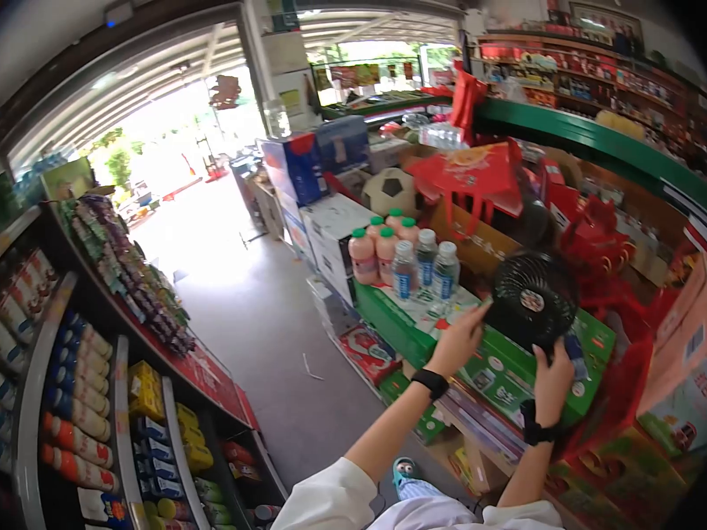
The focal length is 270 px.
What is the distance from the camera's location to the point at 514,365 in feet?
1.17

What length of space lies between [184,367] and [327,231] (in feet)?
2.52

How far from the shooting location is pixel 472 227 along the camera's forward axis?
71.7 cm

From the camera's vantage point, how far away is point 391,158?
127.2 cm

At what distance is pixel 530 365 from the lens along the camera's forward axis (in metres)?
0.34

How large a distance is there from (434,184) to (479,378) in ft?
1.81

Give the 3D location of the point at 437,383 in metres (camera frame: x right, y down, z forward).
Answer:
(0.120, 0.166, 0.343)

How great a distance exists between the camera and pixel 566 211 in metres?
0.66

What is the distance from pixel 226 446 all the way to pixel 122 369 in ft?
2.27

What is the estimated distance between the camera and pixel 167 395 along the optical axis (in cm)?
66.9

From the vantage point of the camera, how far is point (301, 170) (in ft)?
2.78

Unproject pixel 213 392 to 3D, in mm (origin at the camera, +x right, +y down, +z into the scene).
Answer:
(-622, 573, 1001)

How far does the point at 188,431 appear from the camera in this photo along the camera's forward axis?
28.35 inches

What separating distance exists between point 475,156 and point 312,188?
589 mm

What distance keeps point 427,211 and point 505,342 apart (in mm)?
599

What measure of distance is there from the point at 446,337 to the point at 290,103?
99.10 inches

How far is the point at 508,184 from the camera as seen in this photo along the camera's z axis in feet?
2.17

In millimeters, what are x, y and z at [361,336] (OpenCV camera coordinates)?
(45, 402, 1495)
